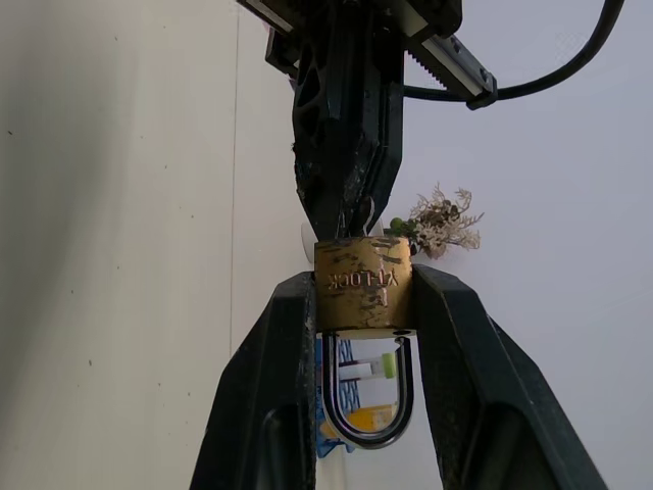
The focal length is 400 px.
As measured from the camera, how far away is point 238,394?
0.207 ft

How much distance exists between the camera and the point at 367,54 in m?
0.118

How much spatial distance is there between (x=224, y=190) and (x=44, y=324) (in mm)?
239

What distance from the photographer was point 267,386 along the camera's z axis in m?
0.064

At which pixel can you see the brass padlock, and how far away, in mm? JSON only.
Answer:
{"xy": [363, 286], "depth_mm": 93}

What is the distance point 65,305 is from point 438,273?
187 mm

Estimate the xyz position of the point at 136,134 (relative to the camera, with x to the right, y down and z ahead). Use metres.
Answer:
(-0.130, -0.078, 0.282)

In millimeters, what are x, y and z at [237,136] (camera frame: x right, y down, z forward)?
(-96, -124, 459)

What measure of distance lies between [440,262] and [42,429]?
0.640m

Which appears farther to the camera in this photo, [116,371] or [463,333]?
[116,371]

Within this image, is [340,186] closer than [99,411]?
Yes

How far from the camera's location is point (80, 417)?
0.631ft

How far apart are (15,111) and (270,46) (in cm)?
14.2

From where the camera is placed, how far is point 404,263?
97 mm

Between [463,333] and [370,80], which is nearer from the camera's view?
[463,333]

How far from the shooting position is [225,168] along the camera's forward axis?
16.32 inches

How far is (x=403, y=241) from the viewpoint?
3.92 inches

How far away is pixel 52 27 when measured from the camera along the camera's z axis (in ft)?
0.749
